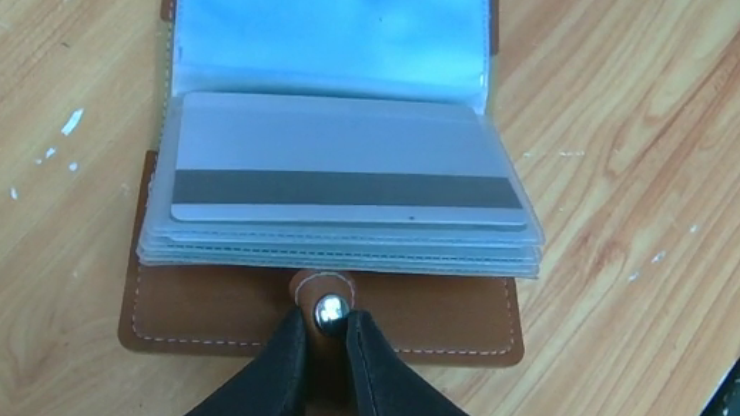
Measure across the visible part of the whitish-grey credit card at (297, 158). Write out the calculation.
Actual size ≈ 8.3 cm
Edges: (176, 156), (507, 162)
Size in the image = √((507 - 176)² + (162 - 156)²) = 331 px
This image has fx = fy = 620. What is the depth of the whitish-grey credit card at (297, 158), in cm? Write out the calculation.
Distance from the camera = focal length · actual size / size in the image = 620 · 8.3 / 331 = 15.5 cm
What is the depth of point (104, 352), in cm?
17.6
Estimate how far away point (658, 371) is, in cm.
20.0
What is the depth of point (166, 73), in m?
0.185
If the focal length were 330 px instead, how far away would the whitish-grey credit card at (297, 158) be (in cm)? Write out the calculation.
Distance from the camera = focal length · actual size / size in the image = 330 · 8.3 / 331 = 8.3 cm
